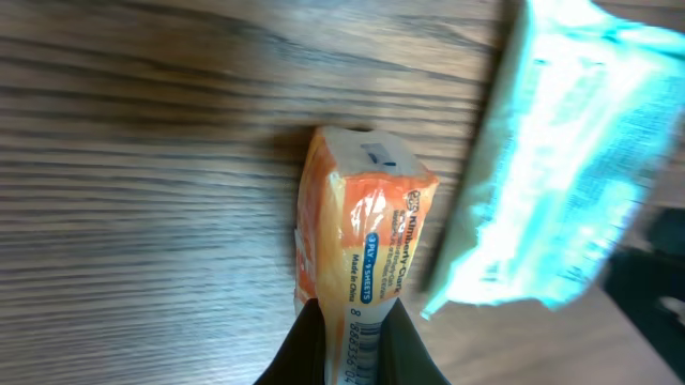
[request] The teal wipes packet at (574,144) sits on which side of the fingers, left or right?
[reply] Right
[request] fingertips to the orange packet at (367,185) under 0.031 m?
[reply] No
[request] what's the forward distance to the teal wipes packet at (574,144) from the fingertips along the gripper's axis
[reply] ~0.046 m
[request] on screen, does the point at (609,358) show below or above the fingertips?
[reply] Below
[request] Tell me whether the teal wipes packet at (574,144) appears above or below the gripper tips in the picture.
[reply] Above
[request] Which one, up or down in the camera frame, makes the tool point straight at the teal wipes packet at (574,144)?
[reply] Up
